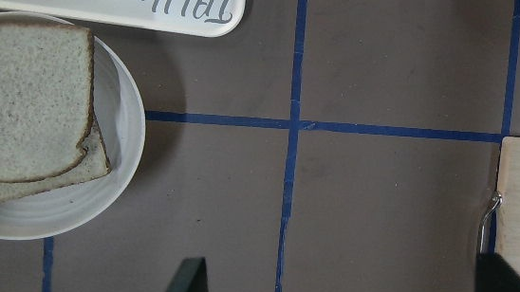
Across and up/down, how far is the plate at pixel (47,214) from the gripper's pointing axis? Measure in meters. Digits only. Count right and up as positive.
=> -0.268, -0.074
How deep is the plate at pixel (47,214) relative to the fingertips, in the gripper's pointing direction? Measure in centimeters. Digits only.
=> 26.8
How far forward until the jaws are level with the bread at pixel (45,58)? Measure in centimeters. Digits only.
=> 22.4
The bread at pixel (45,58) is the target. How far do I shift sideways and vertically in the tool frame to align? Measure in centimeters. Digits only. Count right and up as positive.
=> -23.6, 7.9
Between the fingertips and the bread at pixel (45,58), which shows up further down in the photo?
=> the fingertips
